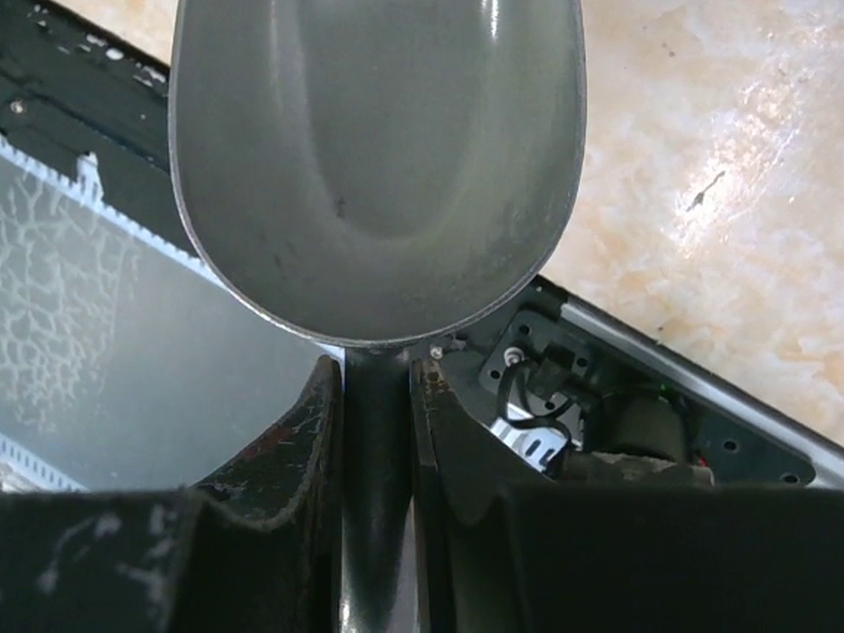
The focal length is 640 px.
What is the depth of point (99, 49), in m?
0.420
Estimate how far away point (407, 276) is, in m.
0.151
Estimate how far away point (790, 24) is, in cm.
28.5
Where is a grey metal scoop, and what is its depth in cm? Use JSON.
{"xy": [377, 85], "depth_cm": 15.5}
